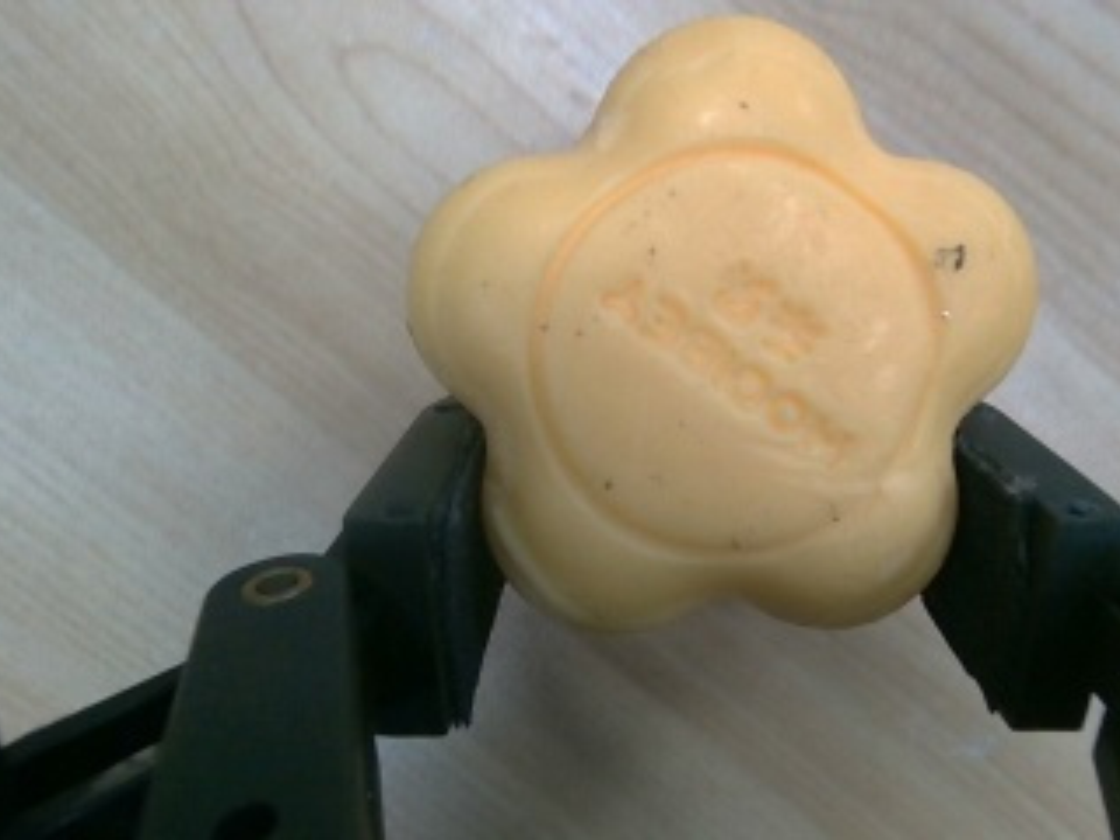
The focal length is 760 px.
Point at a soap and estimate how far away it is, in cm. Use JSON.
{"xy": [726, 292], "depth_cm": 6.6}
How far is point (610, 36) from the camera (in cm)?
11.7
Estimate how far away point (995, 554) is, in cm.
7.5
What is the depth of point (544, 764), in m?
0.13
